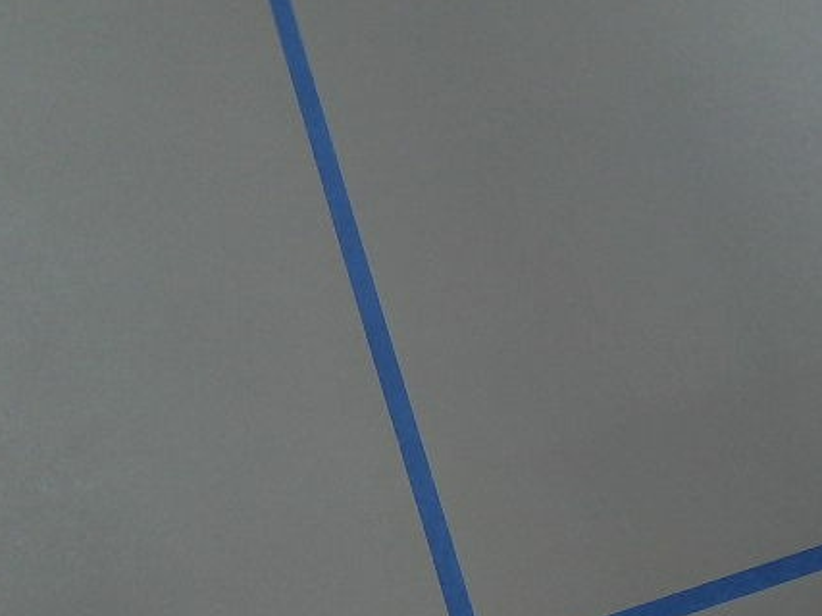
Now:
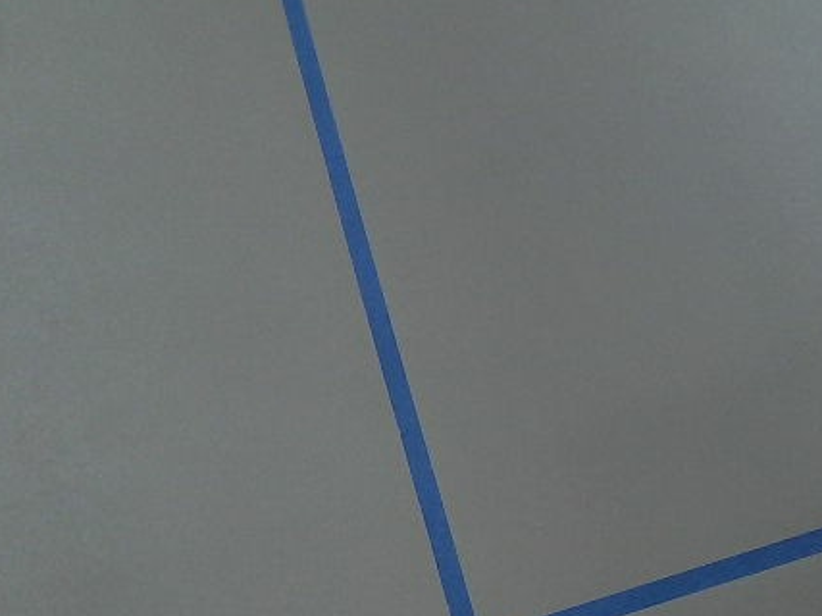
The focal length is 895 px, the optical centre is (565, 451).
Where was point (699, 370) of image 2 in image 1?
[710, 374]
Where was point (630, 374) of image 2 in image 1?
[638, 379]
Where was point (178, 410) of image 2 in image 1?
[167, 423]
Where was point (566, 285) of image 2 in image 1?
[570, 287]
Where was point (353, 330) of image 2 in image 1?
[348, 336]
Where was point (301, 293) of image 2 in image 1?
[293, 298]
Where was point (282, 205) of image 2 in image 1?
[272, 205]
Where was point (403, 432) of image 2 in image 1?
[402, 442]
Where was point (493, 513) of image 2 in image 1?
[498, 526]
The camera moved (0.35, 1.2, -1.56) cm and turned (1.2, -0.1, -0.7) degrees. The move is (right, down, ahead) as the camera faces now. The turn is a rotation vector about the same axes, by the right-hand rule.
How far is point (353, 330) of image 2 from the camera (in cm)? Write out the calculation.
In image 1: (348, 336)
Lens distortion: small
Corrected for the turn = (348, 336) rotated by (-1.2, 0.1, 0.7) degrees = (351, 352)
Parallax in y = 352 − 330 = 22 px
Pixels from centre = 352 − 451 = -99 px
Depth = (focal length × move down − pixels from centre × move ahead) ÷ parallax = (895 × 1.2 − (-99) × (-1.56)) ÷ 22 = (1074 − 154.44) ÷ 22 = 919.56 ÷ 22 = 41.8 cm
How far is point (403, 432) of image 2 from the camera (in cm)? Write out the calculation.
In image 1: (402, 442)
Lens distortion: small
Corrected for the turn = (402, 442) rotated by (-1.2, 0.1, 0.7) degrees = (404, 459)
Parallax in y = 459 − 432 = 27 px
Pixels from centre = 459 − 451 = 8 px
Depth = (focal length × move down − pixels from centre × move ahead) ÷ parallax = (895 × 1.2 − 8 × (-1.56)) ÷ 27 = (1074 − (-12.48)) ÷ 27 = 1086.48 ÷ 27 = 40.2 cm
